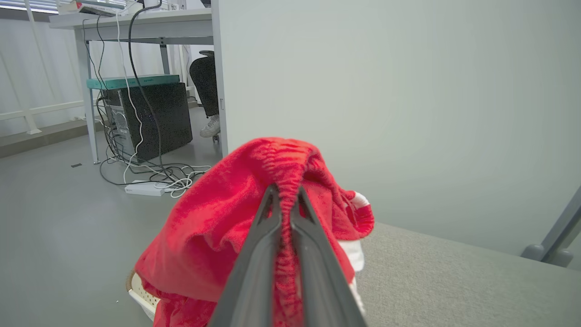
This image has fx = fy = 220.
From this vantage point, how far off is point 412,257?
13.2 inches
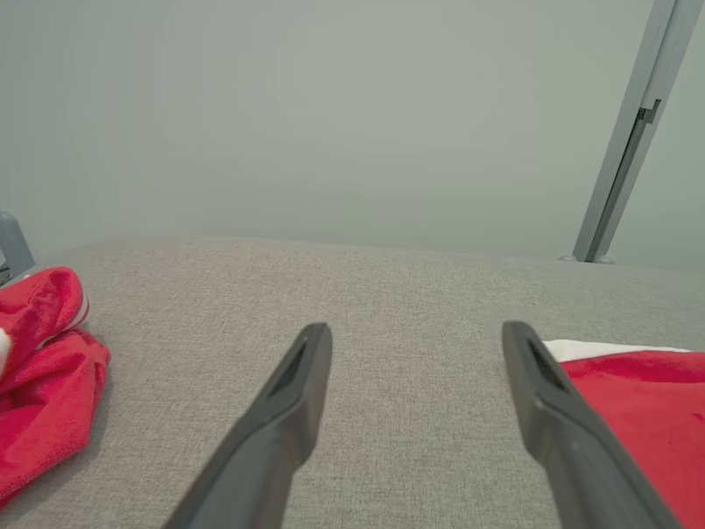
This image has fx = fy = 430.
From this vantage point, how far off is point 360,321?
12.3 inches
